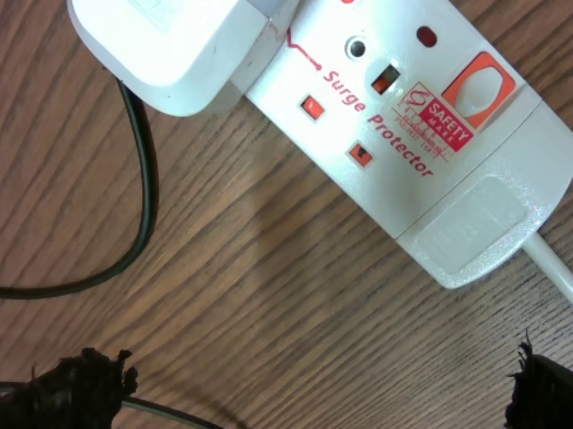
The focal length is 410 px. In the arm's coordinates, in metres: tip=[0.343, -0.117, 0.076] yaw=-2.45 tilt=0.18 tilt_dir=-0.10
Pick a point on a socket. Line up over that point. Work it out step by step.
Socket: pixel (427, 137)
Where the gripper would land: (346, 247)
Offset right in the picture ≈ 0.027 m
Offset up in the picture ≈ 0.049 m
Picture right, in the arm's axes = (cos(yaw), sin(yaw)) = (cos(-2.45), sin(-2.45)) = (-0.770, -0.638)
Picture up, in the arm's axes = (-sin(yaw), cos(yaw)) = (0.638, -0.770)
Move = offset right × picture right + offset up × picture up = 0.027 × (-0.770, -0.638) + 0.049 × (0.638, -0.770) = (0.010, -0.055) m
Target = tip + move = (0.343, -0.117) + (0.010, -0.055) = (0.353, -0.172) m
Distance to move = √(0.010² + (-0.055)²) = 0.056 m
Lined up before the move (within 0.02 m)? 0.056 ≥ 0.02, so no
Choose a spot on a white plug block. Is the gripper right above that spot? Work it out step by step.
White plug block: pixel (178, 48)
Where the gripper would land: (346, 247)
Offset right in the picture ≈ -0.038 m
Offset up in the picture ≈ 0.073 m
Picture right, in the arm's axes = (cos(yaw), sin(yaw)) = (cos(-2.45), sin(-2.45)) = (-0.770, -0.638)
Picture up, in the arm's axes = (-sin(yaw), cos(yaw)) = (0.638, -0.770)
Move = offset right × picture right + offset up × picture up = -0.038 × (-0.770, -0.638) + 0.073 × (0.638, -0.770) = (0.076, -0.032) m
Target = tip + move = (0.343, -0.117) + (0.076, -0.032) = (0.419, -0.149) m
Distance to move = √(0.076² + (-0.032)²) = 0.082 m
Lined up (within 0.02 m)? 0.082 ≥ 0.02, so no
